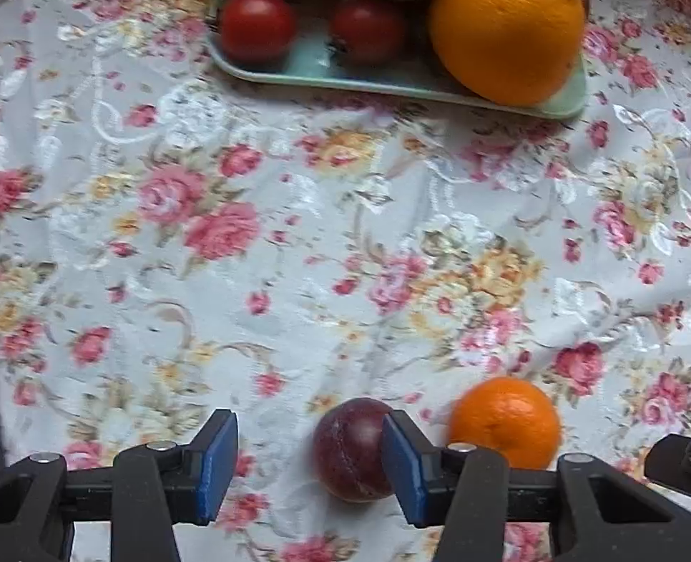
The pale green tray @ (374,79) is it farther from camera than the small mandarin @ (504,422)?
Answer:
yes
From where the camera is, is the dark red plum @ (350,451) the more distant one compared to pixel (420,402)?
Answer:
no
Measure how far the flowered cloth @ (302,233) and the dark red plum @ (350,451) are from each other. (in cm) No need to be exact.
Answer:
~9 cm
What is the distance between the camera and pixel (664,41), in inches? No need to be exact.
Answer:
About 10 in.
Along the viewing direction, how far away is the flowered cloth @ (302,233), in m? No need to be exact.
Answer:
It's roughly 0.21 m from the lens.
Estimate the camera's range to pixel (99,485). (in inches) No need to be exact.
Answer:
Roughly 3 in from the viewpoint.
